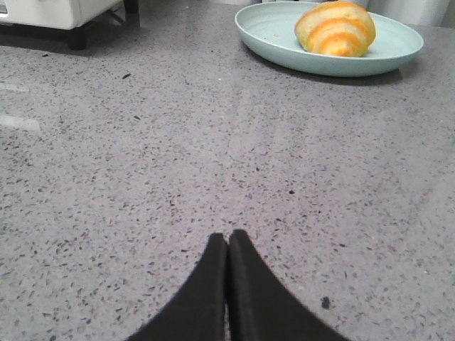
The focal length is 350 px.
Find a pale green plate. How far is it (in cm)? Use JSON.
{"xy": [264, 24], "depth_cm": 44.4}
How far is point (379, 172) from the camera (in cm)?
22.5
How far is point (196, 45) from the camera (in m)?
0.388
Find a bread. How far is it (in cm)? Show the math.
Location: (337, 28)
Edges: (295, 28), (375, 28)
Apparent span = 375 − 295 = 80 px
Actual span ≈ 8.2 cm
Depth = focal length × actual span / apparent span = 350 × 8.2 / 80 = 35.9 cm
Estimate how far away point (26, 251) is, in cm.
16.1
